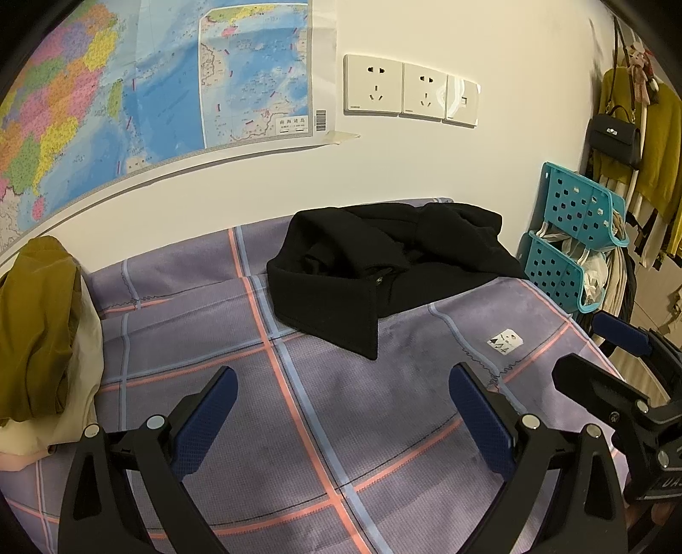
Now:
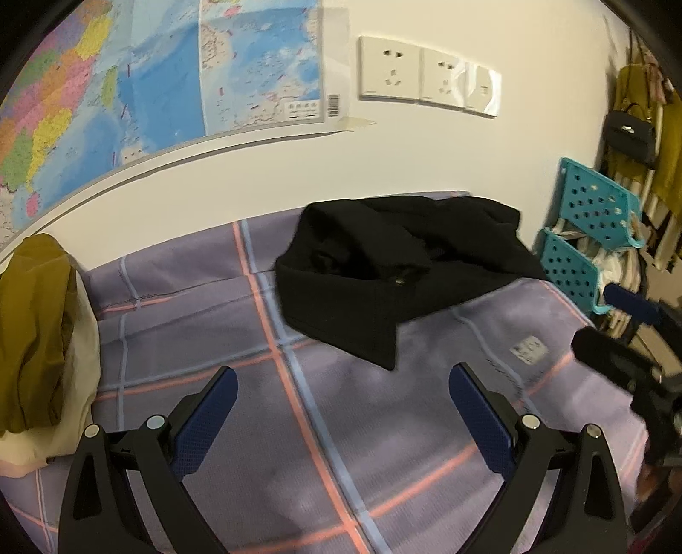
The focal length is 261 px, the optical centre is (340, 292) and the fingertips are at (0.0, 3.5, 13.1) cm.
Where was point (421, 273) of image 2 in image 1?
[398, 272]
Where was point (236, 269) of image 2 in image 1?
[231, 272]
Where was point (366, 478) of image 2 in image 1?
[350, 456]
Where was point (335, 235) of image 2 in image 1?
[321, 241]
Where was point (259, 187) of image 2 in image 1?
[252, 196]
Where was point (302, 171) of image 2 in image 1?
[292, 182]
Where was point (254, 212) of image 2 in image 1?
[248, 220]
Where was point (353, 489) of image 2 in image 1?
[339, 466]
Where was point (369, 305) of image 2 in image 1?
[351, 301]
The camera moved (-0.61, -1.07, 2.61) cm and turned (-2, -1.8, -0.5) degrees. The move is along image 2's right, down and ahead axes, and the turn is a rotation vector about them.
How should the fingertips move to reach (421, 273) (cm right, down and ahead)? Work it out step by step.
Same point in image 1: (398, 272)
Lens distortion: too large to triangulate
Depth ≈ 25.9 cm
Right of the camera ≈ 8.3 cm
Down from the camera ≈ -2.0 cm
Offset = (right, down, depth) - fingertips = (8.3, -2.0, 25.9) - (0.0, 3.5, 13.1) = (8.3, -5.5, 12.8) cm
Between the fingers? no
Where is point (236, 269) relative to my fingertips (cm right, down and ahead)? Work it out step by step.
Same point in image 1: (231, 272)
Lens distortion: small
With the camera's turn undone = (231, 272) rotated by (2, 1.8, 0.5) degrees = (240, 262)
Disparity in y = 262 - 269 = -7 px, too small to triangulate
Depth ≈ 32.4 cm
Right of the camera ≈ -13.8 cm
Down from the camera ≈ -3.1 cm
Offset = (right, down, depth) - fingertips = (-13.8, -3.1, 32.4) - (0.0, 3.5, 13.1) = (-13.8, -6.6, 19.3) cm
Between the fingers? no
